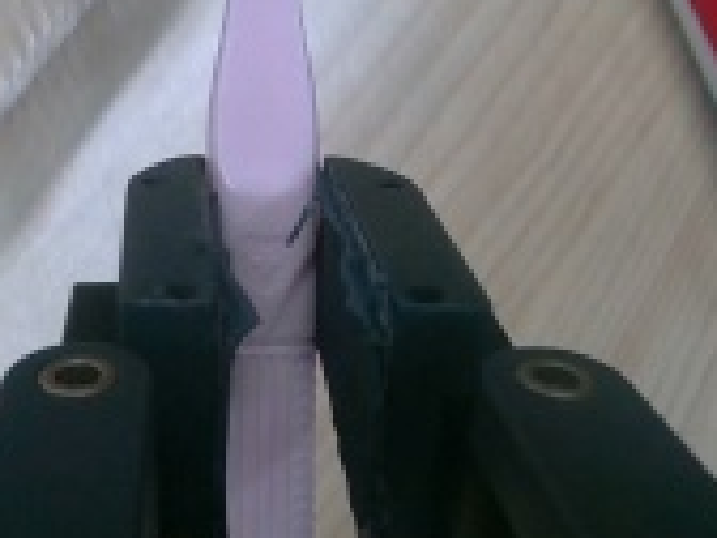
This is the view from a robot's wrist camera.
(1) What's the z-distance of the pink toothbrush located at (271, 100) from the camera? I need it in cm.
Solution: 10.5 cm.
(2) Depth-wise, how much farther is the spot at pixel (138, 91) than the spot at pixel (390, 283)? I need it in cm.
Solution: 15.3 cm.
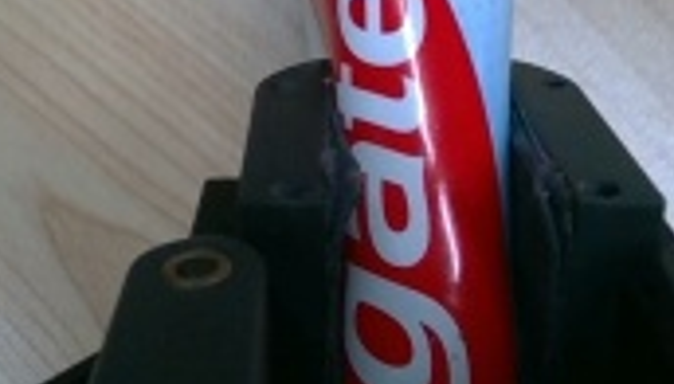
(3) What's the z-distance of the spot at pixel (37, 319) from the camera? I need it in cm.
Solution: 15.6 cm.
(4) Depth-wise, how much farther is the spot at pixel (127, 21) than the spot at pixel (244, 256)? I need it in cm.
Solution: 8.6 cm.
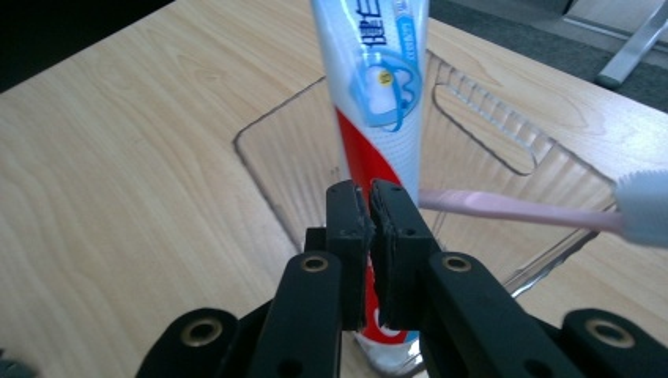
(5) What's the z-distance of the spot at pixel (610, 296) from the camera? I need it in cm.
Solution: 19.2 cm.
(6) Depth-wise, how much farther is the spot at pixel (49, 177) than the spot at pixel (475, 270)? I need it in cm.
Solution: 21.6 cm.
